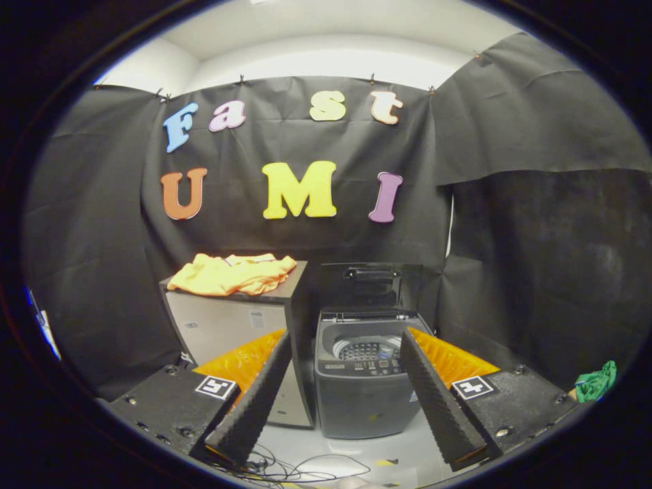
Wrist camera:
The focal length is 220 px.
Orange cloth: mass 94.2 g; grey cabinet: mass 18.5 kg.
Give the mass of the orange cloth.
94.2 g
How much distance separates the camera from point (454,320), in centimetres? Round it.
93 centimeters
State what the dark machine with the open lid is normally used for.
Washing clothes
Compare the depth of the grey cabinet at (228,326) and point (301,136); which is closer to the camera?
the grey cabinet at (228,326)
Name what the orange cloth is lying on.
The top of a grey cabinet
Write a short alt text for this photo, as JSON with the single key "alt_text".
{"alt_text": "Fisheye view between two gripper fingers of a cabinet with an orange cloth on top and an open top-loading washing machine, with colourful letters on black fabric behind"}
